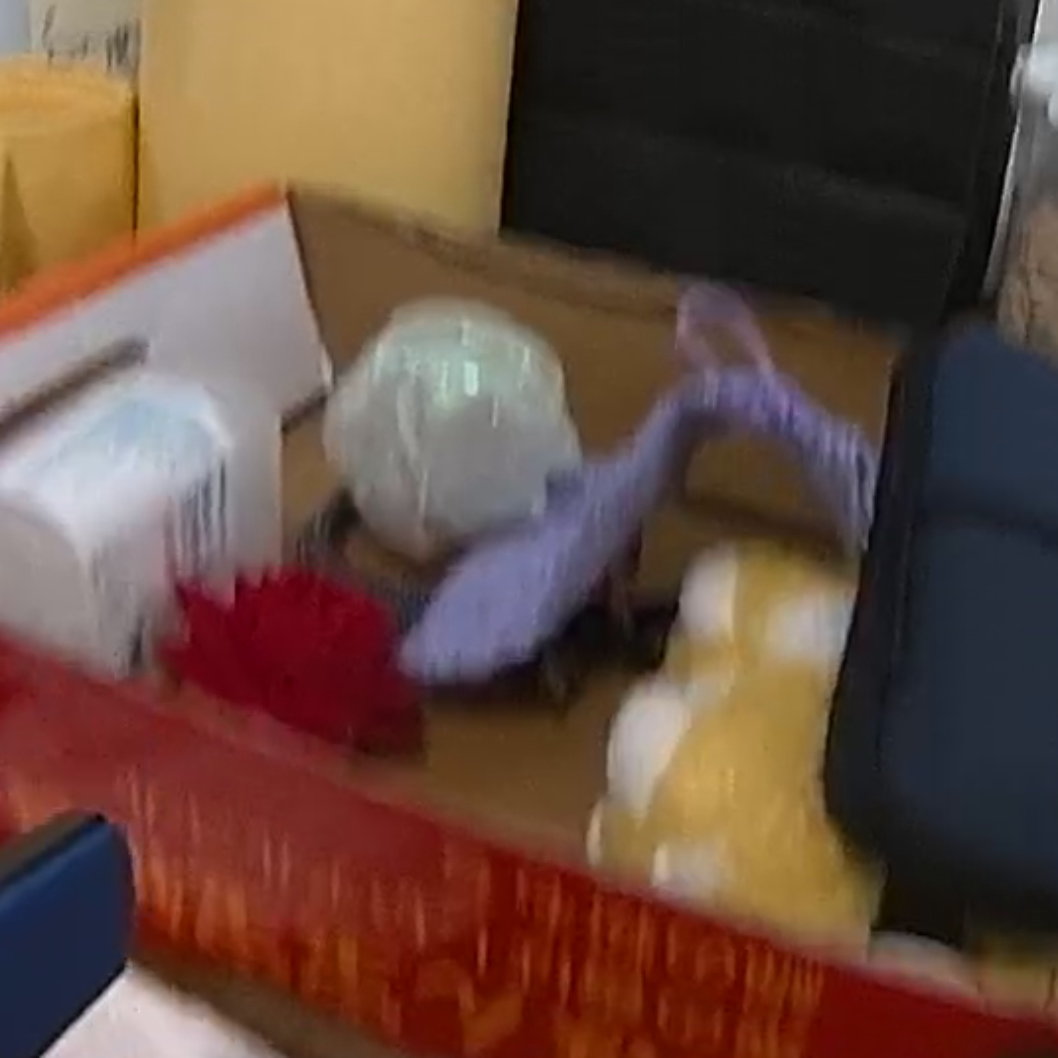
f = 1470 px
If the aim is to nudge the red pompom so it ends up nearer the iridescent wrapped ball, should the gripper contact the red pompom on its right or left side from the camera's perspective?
Left.

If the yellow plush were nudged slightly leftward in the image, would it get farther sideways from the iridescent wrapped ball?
No.

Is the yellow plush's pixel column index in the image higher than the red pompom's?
Yes.

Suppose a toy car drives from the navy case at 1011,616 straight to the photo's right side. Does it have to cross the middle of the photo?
No.

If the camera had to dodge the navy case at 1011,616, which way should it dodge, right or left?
Left.

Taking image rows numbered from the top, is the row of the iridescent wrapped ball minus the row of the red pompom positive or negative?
Negative.

